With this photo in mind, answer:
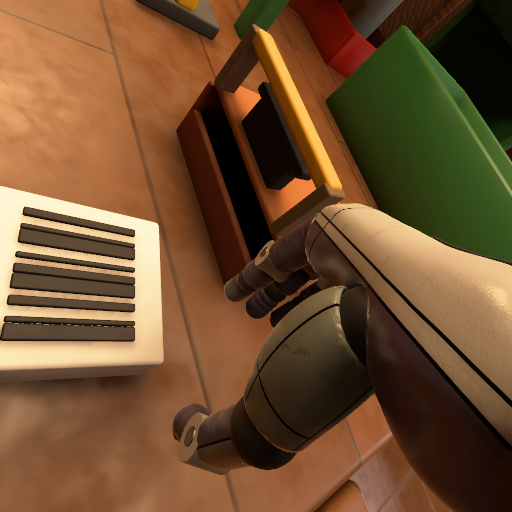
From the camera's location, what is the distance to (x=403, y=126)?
0.571 meters

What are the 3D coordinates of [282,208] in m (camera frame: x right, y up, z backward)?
(0.022, 0.039, -0.271)

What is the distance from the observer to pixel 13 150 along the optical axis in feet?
0.763

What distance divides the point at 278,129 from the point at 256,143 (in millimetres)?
25

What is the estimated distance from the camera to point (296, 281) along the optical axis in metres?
0.183

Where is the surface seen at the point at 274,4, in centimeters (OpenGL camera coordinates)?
(2.9, 39.0, -51.6)

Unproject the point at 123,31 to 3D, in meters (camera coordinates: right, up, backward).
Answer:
(-0.147, 0.249, -0.369)

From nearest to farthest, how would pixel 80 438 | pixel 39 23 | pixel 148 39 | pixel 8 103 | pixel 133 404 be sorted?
pixel 80 438 < pixel 133 404 < pixel 8 103 < pixel 39 23 < pixel 148 39

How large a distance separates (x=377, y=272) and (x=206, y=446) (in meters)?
0.080

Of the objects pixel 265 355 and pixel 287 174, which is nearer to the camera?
pixel 265 355

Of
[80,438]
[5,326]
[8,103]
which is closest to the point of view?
[5,326]

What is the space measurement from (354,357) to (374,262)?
24 millimetres

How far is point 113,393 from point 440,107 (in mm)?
594

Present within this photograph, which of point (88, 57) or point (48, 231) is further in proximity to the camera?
point (88, 57)

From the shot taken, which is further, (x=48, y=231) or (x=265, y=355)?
(x=48, y=231)

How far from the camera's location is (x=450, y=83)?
2.476 ft

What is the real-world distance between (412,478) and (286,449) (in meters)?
2.216

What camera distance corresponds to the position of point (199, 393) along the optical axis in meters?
0.240

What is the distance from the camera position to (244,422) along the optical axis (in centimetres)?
9.6

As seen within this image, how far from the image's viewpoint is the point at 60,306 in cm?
17.3

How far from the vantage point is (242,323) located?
0.293 metres

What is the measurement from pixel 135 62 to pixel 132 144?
0.396 ft

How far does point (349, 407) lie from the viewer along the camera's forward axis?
0.083 metres
